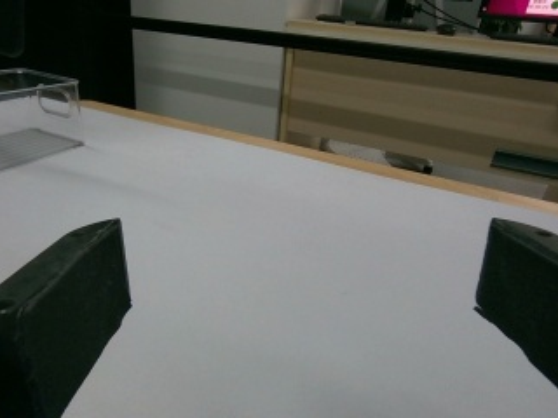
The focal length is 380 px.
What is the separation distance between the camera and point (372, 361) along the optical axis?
0.665ft

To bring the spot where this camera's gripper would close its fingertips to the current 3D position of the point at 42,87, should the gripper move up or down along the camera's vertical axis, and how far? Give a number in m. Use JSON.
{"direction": "up", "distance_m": 0.128}

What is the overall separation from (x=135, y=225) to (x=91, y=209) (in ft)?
0.158

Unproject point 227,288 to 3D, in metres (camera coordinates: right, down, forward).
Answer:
(-0.033, 0.051, 0.243)

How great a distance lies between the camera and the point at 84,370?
0.240ft

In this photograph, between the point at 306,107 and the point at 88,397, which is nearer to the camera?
the point at 88,397

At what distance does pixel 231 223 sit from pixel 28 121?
0.243m

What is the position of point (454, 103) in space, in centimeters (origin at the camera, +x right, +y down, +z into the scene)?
(60.7, -36.6, 132.3)

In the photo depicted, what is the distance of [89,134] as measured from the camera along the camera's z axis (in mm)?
478

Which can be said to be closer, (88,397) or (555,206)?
(88,397)

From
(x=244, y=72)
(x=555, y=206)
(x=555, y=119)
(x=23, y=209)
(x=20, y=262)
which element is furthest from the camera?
(x=244, y=72)

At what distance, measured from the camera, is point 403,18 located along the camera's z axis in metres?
1.730

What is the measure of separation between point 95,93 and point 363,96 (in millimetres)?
997

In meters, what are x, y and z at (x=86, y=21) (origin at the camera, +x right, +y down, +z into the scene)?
(-0.644, -0.627, 1.242)

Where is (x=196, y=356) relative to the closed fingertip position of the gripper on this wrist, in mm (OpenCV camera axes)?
(-49, 70, 83)

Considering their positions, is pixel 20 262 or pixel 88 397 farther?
pixel 20 262

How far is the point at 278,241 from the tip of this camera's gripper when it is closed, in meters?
0.186

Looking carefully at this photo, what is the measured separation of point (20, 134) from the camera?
1.213 feet

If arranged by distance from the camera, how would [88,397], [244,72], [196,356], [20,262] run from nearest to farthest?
[88,397] → [196,356] → [20,262] → [244,72]

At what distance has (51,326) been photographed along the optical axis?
0.206ft

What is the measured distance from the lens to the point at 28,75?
43.1cm

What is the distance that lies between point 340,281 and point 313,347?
0.064m

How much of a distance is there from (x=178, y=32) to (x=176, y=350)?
4.233 feet

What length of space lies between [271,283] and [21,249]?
176mm

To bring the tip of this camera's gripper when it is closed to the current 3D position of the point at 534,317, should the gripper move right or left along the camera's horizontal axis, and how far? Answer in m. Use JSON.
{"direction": "right", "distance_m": 0.049}

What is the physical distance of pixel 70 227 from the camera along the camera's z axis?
289 mm

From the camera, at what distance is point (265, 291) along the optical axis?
24.4 cm
